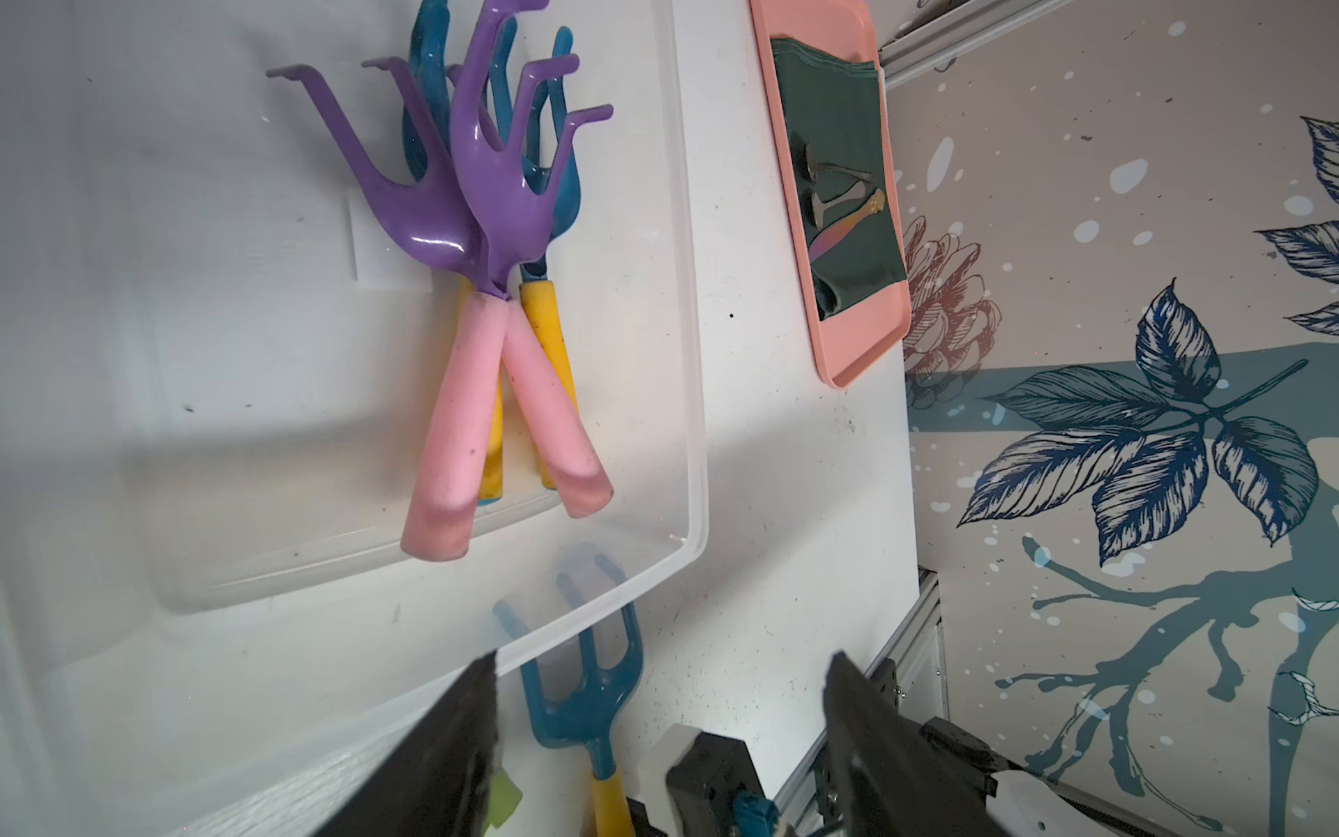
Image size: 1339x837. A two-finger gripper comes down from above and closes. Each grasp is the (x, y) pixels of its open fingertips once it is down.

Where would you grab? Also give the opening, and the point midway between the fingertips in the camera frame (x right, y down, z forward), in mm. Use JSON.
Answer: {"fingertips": [[567, 663], [630, 530]], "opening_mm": 79, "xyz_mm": [-37, 104, 285]}

